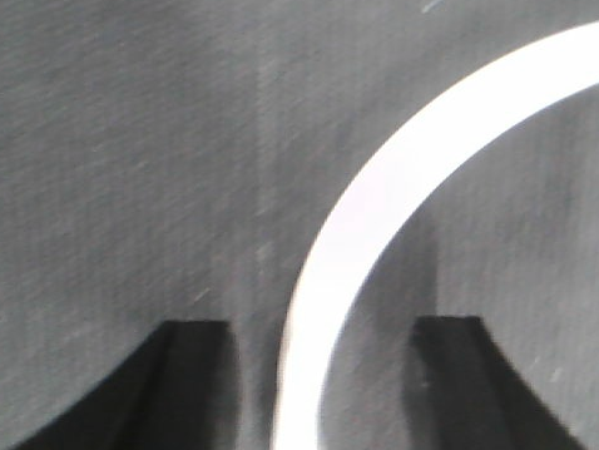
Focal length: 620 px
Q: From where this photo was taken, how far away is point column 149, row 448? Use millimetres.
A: 77 mm
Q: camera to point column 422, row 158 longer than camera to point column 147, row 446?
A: yes
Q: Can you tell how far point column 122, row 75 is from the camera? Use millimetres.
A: 119 mm
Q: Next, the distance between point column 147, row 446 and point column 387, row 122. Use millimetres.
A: 78 mm
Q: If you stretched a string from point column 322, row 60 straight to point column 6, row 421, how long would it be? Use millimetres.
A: 101 mm
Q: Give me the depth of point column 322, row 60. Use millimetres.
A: 119 mm
